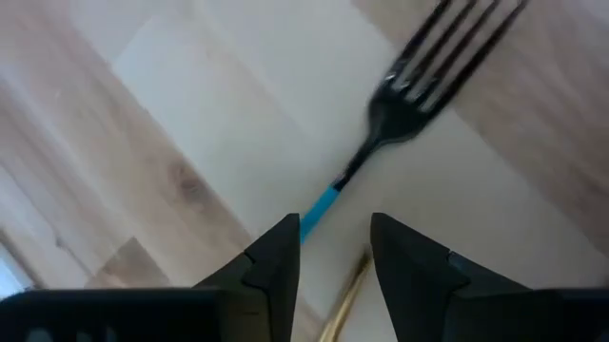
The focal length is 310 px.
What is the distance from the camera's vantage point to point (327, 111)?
0.378 ft

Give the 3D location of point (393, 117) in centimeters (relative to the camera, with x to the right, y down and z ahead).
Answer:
(3.0, -2.0, 10.9)

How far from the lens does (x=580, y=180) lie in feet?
0.326

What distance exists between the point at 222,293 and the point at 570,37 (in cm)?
12.5

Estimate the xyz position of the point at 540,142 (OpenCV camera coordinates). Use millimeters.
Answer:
(77, -10, 101)

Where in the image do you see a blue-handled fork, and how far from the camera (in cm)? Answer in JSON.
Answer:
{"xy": [409, 104], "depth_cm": 10.8}

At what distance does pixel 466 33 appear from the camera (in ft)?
0.337

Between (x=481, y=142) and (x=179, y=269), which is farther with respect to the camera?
(x=179, y=269)

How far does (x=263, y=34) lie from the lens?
0.388ft

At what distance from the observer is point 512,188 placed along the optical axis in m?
0.104

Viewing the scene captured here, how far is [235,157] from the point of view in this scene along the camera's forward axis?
125mm

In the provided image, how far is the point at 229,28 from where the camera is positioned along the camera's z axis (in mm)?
121

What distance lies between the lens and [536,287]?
10.5 cm

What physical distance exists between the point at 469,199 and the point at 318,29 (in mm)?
82

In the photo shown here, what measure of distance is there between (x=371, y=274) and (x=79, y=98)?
0.149 m

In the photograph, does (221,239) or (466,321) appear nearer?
(466,321)

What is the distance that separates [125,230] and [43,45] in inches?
3.70

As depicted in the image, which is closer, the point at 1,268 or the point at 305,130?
the point at 305,130
